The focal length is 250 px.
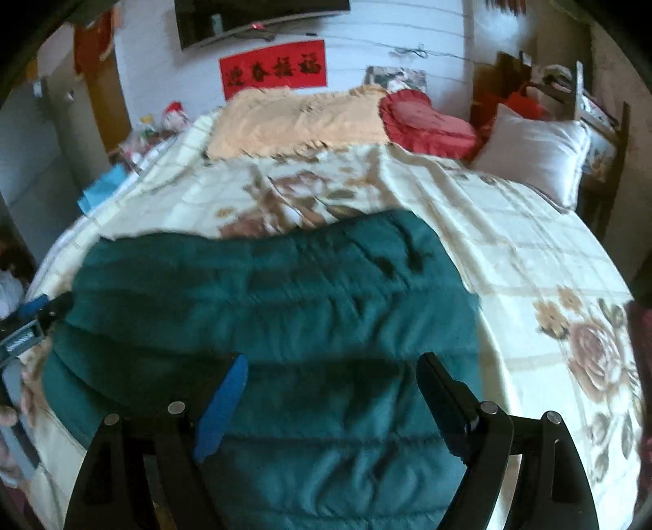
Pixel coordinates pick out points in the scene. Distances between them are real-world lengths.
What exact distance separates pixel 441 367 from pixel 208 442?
0.299 feet

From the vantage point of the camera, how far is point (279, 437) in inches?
4.32

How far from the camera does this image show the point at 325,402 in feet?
0.387

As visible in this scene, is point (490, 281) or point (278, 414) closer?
point (278, 414)

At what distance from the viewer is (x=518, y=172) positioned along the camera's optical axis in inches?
18.78

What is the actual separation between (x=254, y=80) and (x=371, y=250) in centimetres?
113.4

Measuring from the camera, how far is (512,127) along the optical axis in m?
0.503

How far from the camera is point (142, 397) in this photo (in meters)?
0.110

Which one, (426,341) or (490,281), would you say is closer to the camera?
(426,341)

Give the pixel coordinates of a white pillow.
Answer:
(533,150)

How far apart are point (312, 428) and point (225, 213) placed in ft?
1.268

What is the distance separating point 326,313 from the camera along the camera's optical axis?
0.471ft

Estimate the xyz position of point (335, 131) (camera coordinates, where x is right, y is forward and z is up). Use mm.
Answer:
(24, 691, 503)

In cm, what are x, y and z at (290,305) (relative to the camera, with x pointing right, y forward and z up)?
(-2.2, 14.9, -1.0)

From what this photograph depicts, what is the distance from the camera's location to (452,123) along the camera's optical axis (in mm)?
632

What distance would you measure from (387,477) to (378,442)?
0.80 inches

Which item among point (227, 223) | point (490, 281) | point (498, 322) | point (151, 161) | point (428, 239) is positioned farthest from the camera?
point (151, 161)

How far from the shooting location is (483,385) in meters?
0.178
